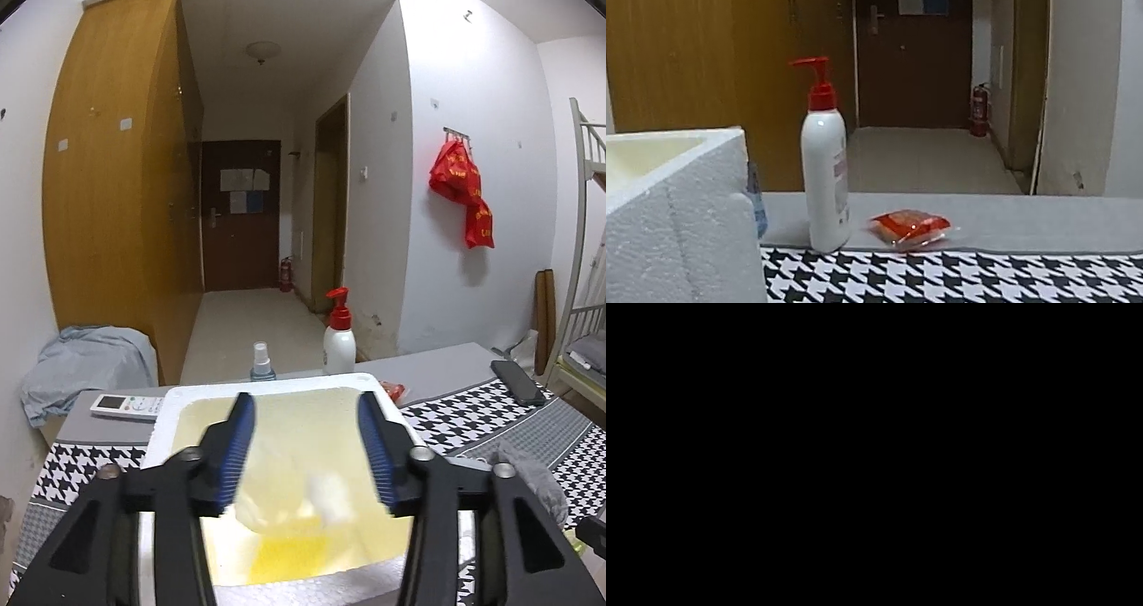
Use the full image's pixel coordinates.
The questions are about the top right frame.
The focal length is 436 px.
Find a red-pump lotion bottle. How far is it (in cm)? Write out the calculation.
Pixel: (827, 168)
Opposite edges: (801, 156), (846, 152)
Span in the image = √((846 − 801)² + (156 − 152)²) = 45 px
Actual span ≈ 4.6 cm
Distance from the camera = focal length × actual span / span in the image = 436 × 4.6 / 45 = 44.6 cm
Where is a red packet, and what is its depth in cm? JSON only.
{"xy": [910, 228], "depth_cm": 45.9}
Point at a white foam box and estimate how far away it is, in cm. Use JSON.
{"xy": [611, 267], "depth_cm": 17.2}
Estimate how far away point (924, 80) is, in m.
3.78
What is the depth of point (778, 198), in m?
0.60
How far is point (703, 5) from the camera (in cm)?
131.9
